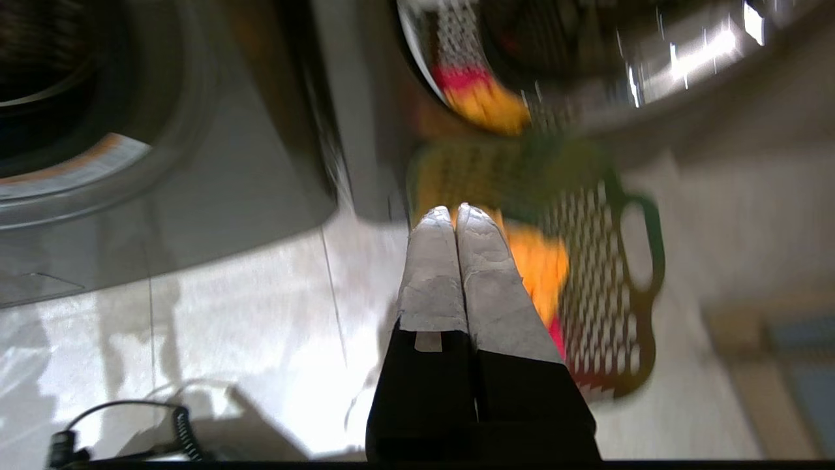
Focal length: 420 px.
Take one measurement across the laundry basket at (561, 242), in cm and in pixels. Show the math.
Real size ≈ 35.4 cm
Opposite edges: (460, 140), (653, 335)
Size in pixels = sqrt((653 - 460)^2 + (335 - 140)^2) = 274 px
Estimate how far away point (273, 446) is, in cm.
71.0
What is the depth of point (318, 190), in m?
0.716
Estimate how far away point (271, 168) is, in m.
0.593
